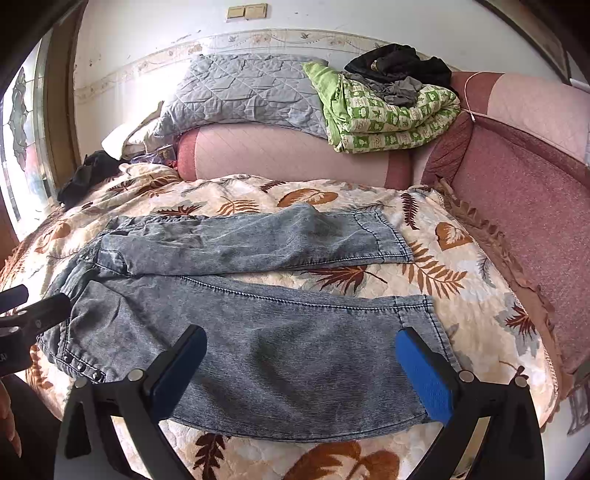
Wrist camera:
How far away from the viewer does the point at column 430, row 242 sit? Give it in centimetres.
42 centimetres
Does the point at column 474, row 175 sit beyond the 30 centimetres mark from the camera?
Yes
Tell me how far into the scene the point at column 192, row 300 sits, measured from the camera. Give it in centimetres.
26 centimetres
If I'm looking through this camera, how far away is the point at column 248, row 206? Give it in centimetres.
48 centimetres
Does the point at column 305, row 187 or the point at column 117, row 359 sit farther from the camera?
The point at column 305, row 187
How far away from the viewer does the point at column 249, row 158 sit? Give it in centimetres.
63 centimetres
